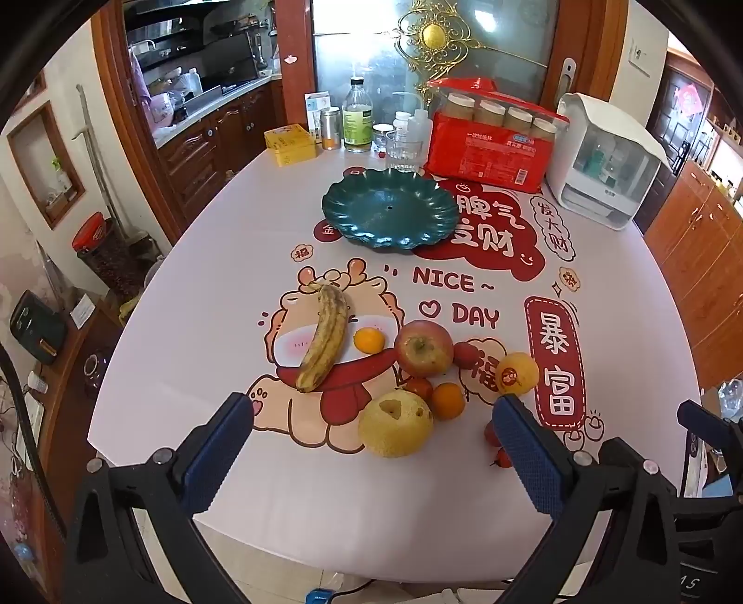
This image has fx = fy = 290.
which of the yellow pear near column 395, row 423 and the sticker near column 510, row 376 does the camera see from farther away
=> the sticker
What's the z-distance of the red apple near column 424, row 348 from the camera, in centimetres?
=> 29.4 centimetres
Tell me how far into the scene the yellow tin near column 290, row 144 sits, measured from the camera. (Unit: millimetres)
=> 583 millimetres
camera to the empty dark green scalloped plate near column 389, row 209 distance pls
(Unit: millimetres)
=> 492 millimetres
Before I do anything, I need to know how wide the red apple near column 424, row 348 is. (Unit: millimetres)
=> 63 millimetres
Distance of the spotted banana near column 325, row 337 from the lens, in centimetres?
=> 32.0 centimetres
